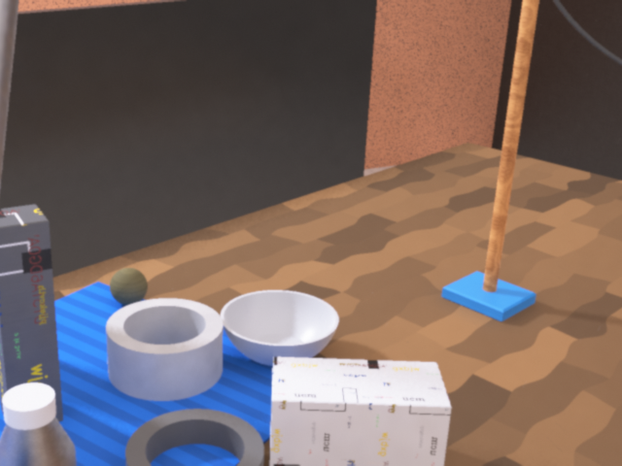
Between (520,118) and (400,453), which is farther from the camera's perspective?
(520,118)

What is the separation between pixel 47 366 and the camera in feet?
2.219

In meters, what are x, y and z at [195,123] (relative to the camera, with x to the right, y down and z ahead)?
(-0.192, -0.183, 1.395)

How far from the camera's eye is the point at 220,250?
1061 millimetres

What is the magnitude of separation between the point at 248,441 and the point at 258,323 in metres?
0.213

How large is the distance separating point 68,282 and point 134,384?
26.0cm

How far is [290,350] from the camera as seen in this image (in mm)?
766

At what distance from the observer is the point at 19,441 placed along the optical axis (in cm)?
48.6

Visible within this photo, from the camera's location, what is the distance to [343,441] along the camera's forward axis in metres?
0.632

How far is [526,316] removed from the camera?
93.7cm

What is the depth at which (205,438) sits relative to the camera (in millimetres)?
682

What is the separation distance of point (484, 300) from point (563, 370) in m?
0.130

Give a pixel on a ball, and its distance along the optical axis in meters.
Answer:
(128, 285), 0.882 meters

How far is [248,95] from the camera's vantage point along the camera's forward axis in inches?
57.86

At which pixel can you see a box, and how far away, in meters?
(21,298), 0.645 meters

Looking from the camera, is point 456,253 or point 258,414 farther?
point 456,253

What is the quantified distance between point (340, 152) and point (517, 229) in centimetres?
60.2

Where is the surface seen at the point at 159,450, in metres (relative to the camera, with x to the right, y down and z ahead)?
(-0.121, 0.175, 0.668)

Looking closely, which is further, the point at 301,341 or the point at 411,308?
the point at 411,308
